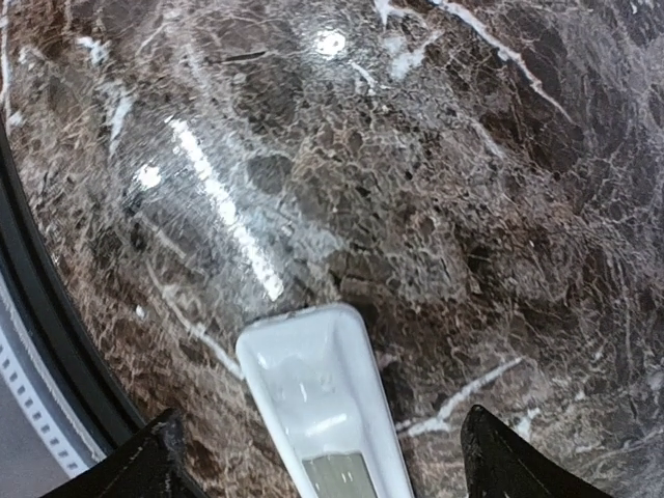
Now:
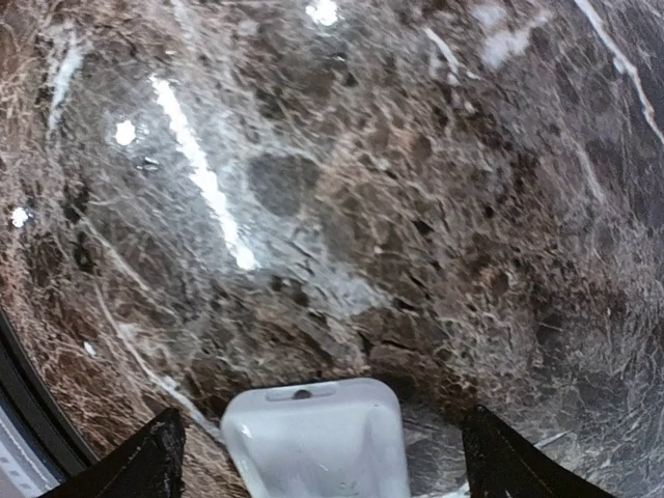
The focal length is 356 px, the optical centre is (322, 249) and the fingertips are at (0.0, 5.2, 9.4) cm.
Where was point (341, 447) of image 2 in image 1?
[319, 351]
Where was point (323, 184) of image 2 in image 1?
[294, 171]
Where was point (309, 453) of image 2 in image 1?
[296, 359]
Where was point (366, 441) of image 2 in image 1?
[337, 344]
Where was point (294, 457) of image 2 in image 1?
[285, 361]
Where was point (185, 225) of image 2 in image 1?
[208, 208]
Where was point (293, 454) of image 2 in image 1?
[285, 360]
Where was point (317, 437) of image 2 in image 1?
[301, 345]
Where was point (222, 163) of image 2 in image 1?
[231, 165]
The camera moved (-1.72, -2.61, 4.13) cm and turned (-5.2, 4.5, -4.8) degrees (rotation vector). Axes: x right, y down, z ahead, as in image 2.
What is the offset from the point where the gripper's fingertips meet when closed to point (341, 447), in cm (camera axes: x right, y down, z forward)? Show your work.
Same point in image 1: (319, 351)
Lens distortion: too large to triangulate
Depth by eye: about 7.7 cm
Right of the camera: about 0.5 cm
Down from the camera: about 4.8 cm
From the fingertips = (right, down, depth) - fingertips = (0.5, 4.8, 7.7) - (0.0, 5.2, 9.4) = (0.5, -0.4, -1.7) cm
Between the fingers? maybe
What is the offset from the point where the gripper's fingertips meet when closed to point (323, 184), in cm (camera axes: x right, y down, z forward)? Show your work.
Same point in image 1: (294, 171)
Lens distortion: small
Corrected for the turn = (294, 171) rotated by (5.2, -4.5, 4.8) degrees = (273, 132)
Disparity in y = 132 - 184 = -52 px
Pixels from centre = 132 - 249 = -117 px
Depth = (focal length * move down - pixels from centre * move ahead) / disparity = (356 * (-2.61) - (-117) * 4.13) / (-52) = (-929.16 - (-483.21)) / (-52) = -445.95 / (-52) = 8.6 cm
Right of the camera = (x - centre x) * depth / focal length = (323 - 322) * 8.6 / 356 = 0.0 cm
Down from the camera = (y - centre y) * depth / focal length = (184 - 249) * 8.6 / 356 = -1.6 cm
From the fingertips = (right, down, depth) - fingertips = (0.0, -1.6, 8.6) - (0.0, 5.2, 9.4) = (0.0, -6.8, -0.8) cm
Between the fingers? no
